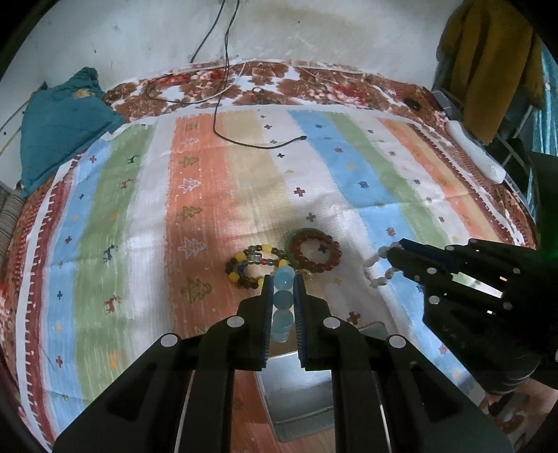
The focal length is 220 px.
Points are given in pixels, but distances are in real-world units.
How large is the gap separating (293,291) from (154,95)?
80.4 centimetres

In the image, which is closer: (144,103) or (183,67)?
(144,103)

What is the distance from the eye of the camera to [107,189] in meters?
0.325

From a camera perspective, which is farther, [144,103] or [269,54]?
[269,54]

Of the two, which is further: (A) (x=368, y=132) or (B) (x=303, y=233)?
(A) (x=368, y=132)

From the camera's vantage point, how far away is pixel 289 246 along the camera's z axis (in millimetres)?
315

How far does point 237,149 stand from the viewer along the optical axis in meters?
0.426

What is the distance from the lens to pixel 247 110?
537 millimetres

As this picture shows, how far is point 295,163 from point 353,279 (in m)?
0.256

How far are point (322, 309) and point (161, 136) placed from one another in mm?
530

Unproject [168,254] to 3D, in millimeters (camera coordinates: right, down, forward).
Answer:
(-163, 35, 275)

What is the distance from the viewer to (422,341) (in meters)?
0.240

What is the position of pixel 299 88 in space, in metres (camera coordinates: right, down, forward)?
(0.061, -0.515, 0.657)

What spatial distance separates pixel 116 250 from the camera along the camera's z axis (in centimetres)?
25.9

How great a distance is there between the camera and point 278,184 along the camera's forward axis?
380 mm

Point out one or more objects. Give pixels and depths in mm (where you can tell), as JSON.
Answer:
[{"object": "striped blanket", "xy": [195, 195], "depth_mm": 344}, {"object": "whitish bead bracelet", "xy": [375, 270]}]

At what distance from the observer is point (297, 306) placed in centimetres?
9.0

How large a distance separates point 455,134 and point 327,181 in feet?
2.948
